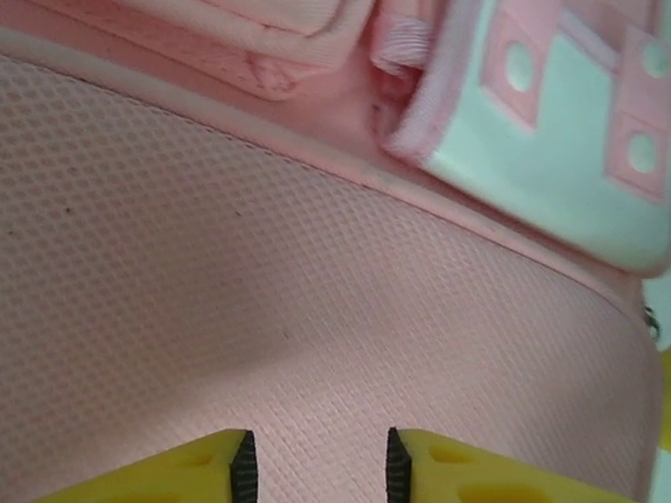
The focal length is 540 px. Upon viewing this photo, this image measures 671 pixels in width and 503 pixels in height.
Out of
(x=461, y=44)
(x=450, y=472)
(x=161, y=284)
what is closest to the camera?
(x=450, y=472)

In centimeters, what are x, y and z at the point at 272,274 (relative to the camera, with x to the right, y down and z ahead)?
(-1.3, 0.5, 10.9)

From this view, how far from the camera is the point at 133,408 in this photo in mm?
97

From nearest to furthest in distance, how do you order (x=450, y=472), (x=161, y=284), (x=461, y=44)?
(x=450, y=472)
(x=161, y=284)
(x=461, y=44)

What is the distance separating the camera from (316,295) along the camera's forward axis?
0.373 feet

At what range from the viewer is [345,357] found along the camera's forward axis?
0.117 m

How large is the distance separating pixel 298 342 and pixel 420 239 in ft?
0.123

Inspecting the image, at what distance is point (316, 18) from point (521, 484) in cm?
9.7

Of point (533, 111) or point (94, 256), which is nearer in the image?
point (94, 256)

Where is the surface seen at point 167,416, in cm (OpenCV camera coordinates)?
(-3.2, 3.1, 10.0)

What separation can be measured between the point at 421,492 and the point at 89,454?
0.198 ft

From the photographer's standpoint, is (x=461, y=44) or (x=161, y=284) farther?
(x=461, y=44)

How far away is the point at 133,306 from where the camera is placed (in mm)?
97

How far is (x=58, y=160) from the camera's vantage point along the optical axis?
9.1cm

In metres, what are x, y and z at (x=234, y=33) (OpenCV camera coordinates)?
(-0.021, -0.045, 0.111)

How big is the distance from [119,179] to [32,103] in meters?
0.019

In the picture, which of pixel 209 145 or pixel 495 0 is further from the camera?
pixel 495 0

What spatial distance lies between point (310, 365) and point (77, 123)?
0.065 m

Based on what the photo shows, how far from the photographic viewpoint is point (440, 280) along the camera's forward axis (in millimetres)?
129

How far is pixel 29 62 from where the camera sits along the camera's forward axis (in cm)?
8.9

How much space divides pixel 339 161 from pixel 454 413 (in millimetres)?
66

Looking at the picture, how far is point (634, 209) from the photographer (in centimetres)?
16.4

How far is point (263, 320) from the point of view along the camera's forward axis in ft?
0.355
